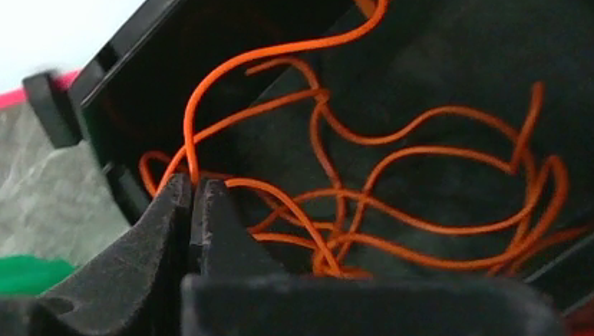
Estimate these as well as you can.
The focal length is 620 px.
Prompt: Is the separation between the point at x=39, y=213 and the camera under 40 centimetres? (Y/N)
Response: Y

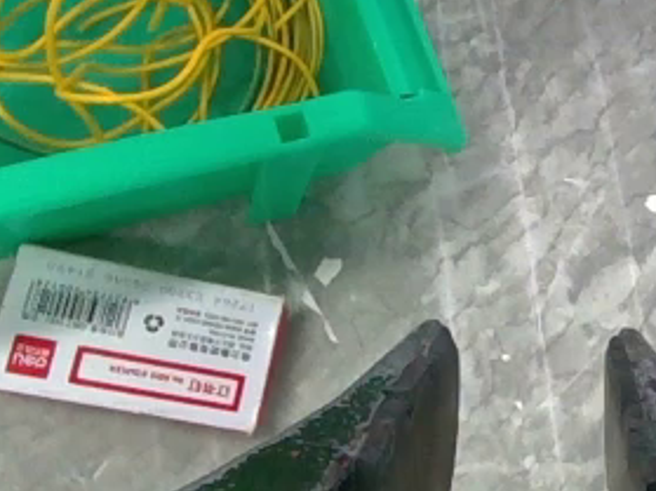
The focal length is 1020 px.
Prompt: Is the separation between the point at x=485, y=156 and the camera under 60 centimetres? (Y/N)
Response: Y

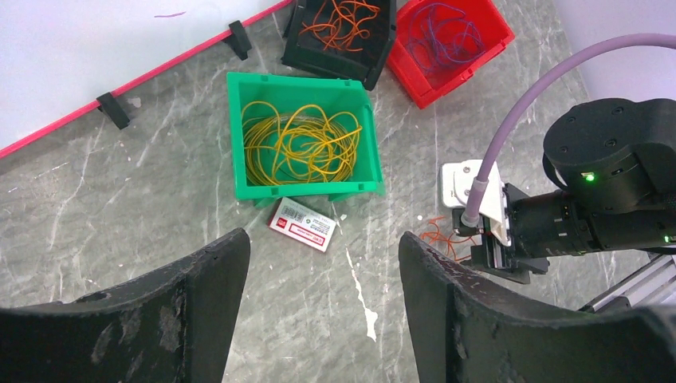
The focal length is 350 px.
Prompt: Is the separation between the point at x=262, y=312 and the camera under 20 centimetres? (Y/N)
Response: N

